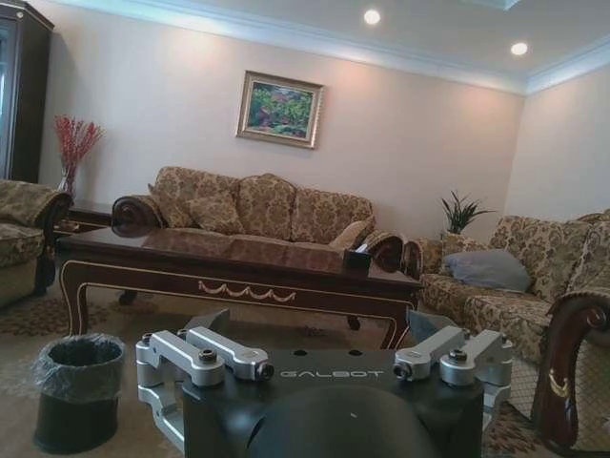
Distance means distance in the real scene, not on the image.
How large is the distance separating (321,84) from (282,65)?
42.6cm

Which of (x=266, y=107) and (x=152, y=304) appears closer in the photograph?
(x=152, y=304)

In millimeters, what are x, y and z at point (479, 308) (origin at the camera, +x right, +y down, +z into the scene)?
(924, 398, 1909)

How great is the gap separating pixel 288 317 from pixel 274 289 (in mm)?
908

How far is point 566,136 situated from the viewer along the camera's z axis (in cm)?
338.4

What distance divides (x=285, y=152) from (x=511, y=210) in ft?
8.09

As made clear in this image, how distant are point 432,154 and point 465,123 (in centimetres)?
49.3

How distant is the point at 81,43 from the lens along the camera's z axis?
3.44m

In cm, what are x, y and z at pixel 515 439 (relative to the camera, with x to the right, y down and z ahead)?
(86.2, 83.5, 148.1)

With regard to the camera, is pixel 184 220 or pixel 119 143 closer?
pixel 184 220

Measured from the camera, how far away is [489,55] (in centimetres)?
365.5

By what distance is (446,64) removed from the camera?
3.86 metres

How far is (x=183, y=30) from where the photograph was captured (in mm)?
3527

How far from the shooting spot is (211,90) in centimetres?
360.7

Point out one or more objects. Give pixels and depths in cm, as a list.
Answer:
- bin (75, 385): 104.7 cm

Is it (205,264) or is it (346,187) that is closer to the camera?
(205,264)

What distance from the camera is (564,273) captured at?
2.18m

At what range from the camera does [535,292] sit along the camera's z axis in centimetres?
228.5
